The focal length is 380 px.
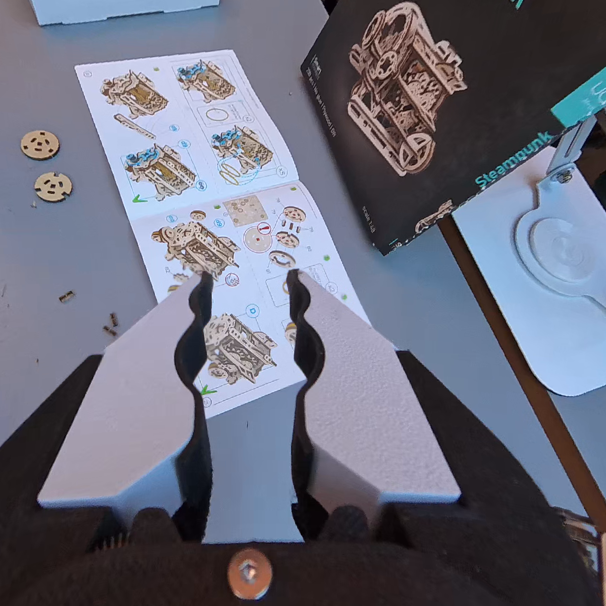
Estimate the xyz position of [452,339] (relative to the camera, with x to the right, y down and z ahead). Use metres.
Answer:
(0.111, 0.028, 0.311)

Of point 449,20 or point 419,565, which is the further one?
point 449,20

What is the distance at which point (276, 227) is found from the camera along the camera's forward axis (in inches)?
11.58

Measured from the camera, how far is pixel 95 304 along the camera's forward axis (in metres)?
0.237

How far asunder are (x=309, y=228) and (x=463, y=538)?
0.261 meters

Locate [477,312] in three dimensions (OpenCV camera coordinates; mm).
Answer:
(136, 8, 327)

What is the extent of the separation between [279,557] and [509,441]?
291 millimetres

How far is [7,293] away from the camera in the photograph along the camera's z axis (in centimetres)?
22.2

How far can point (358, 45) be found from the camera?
0.300 metres

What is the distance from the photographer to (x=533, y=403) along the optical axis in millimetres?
312

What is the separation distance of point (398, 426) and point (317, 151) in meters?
0.306

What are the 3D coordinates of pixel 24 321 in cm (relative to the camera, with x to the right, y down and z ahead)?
(-17.7, 1.1, 22.0)

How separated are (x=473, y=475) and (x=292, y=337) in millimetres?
204

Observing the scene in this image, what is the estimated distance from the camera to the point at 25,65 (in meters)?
0.285

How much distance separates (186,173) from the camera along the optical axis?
0.942ft

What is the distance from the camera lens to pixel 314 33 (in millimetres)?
398

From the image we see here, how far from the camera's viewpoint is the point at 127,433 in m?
0.070

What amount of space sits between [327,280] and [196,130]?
0.540 ft

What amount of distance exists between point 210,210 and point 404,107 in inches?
6.02
